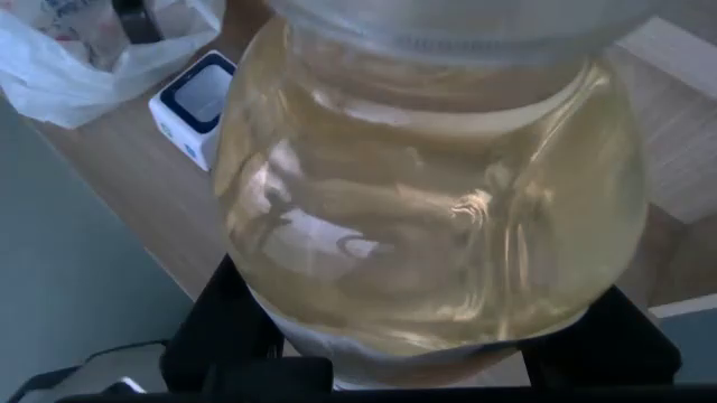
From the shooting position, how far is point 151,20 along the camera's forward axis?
1.419ft

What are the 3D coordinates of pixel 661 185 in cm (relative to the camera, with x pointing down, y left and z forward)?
(-1.8, -35.3, 42.1)

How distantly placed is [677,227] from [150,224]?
62.2 centimetres

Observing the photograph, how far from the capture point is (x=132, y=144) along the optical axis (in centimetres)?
47.0

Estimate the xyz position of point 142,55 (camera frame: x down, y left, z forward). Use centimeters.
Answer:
(-17.4, 25.7, 43.4)

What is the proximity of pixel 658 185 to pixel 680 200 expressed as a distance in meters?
0.03

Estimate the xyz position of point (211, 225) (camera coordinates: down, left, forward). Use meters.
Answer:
(0.029, 0.171, 0.426)

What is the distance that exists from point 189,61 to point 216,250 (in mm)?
268

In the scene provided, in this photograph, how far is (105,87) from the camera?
0.41 metres

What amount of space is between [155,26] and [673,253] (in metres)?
0.69

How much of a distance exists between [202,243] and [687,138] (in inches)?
20.93

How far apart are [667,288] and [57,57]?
2.414 feet

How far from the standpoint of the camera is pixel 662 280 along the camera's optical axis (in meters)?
0.42

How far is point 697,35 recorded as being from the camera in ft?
0.89

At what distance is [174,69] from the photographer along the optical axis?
0.46 meters

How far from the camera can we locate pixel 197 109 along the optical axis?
0.43m

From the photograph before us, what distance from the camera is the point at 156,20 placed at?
0.45 metres

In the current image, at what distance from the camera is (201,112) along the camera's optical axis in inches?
16.80
